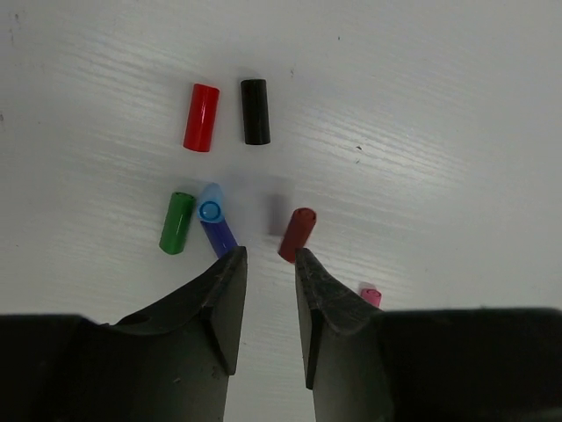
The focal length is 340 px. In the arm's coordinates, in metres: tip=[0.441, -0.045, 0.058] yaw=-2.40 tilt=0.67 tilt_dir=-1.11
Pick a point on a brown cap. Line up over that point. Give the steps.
Brown cap: pixel (297, 235)
Going straight down, the gripper lands at: (257, 227)
Offset right in the picture ≈ 0.021 m
Offset up in the picture ≈ -0.004 m
Picture right, in the arm's axes = (cos(yaw), sin(yaw)) = (cos(-2.40), sin(-2.40)) = (-0.737, -0.675)
Picture up, in the arm's axes = (-sin(yaw), cos(yaw)) = (0.675, -0.737)
Move = offset right · picture right + offset up · picture up = 0.021 · (-0.737, -0.675) + (-0.004) · (0.675, -0.737) = (-0.018, -0.011) m
Target = tip + move = (0.441, -0.045) + (-0.018, -0.011) = (0.423, -0.056) m
Length of the move = √((-0.018)² + (-0.011)²) = 0.021 m
Already lined up (within 0.02 m)? 0.021 ≥ 0.02, so no
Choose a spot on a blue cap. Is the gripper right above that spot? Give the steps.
Blue cap: pixel (216, 226)
Going straight down, the gripper lands at: (257, 227)
Offset right in the picture ≈ -0.022 m
Offset up in the picture ≈ 0.004 m
Picture right, in the arm's axes = (cos(yaw), sin(yaw)) = (cos(-2.40), sin(-2.40)) = (-0.737, -0.675)
Picture up, in the arm's axes = (-sin(yaw), cos(yaw)) = (0.675, -0.737)
Move = offset right · picture right + offset up · picture up = -0.022 · (-0.737, -0.675) + 0.004 · (0.675, -0.737) = (0.019, 0.012) m
Target = tip + move = (0.441, -0.045) + (0.019, 0.012) = (0.460, -0.033) m
Length of the move = √(0.019² + 0.012²) = 0.022 m
Lined up (within 0.02 m)? 0.022 ≥ 0.02, so no
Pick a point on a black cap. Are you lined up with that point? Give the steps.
Black cap: pixel (254, 110)
Going straight down, the gripper lands at: (257, 227)
Offset right in the picture ≈ -0.001 m
Offset up in the picture ≈ 0.061 m
Picture right, in the arm's axes = (cos(yaw), sin(yaw)) = (cos(-2.40), sin(-2.40)) = (-0.737, -0.675)
Picture up, in the arm's axes = (-sin(yaw), cos(yaw)) = (0.675, -0.737)
Move = offset right · picture right + offset up · picture up = -0.001 · (-0.737, -0.675) + 0.061 · (0.675, -0.737) = (0.042, -0.044) m
Target = tip + move = (0.441, -0.045) + (0.042, -0.044) = (0.483, -0.089) m
Length of the move = √(0.042² + (-0.044)²) = 0.061 m
Lined up (within 0.02 m)? 0.061 ≥ 0.02, so no
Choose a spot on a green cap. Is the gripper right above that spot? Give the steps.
Green cap: pixel (177, 223)
Going straight down, the gripper lands at: (257, 227)
Offset right in the picture ≈ -0.041 m
Offset up in the picture ≈ 0.007 m
Picture right, in the arm's axes = (cos(yaw), sin(yaw)) = (cos(-2.40), sin(-2.40)) = (-0.737, -0.675)
Picture up, in the arm's axes = (-sin(yaw), cos(yaw)) = (0.675, -0.737)
Move = offset right · picture right + offset up · picture up = -0.041 · (-0.737, -0.675) + 0.007 · (0.675, -0.737) = (0.035, 0.023) m
Target = tip + move = (0.441, -0.045) + (0.035, 0.023) = (0.476, -0.022) m
Length of the move = √(0.035² + 0.023²) = 0.042 m
Lined up (within 0.02 m)? 0.042 ≥ 0.02, so no
